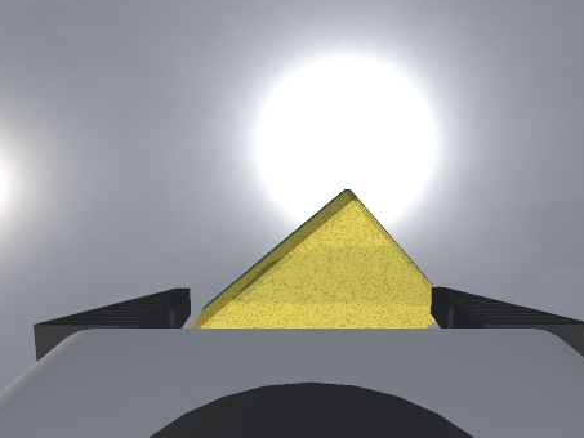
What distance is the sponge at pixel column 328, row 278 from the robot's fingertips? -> 0.014 m.
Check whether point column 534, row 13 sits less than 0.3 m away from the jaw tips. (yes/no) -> Yes.
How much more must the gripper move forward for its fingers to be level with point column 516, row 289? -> 0.046 m.
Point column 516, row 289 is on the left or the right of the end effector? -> Right.
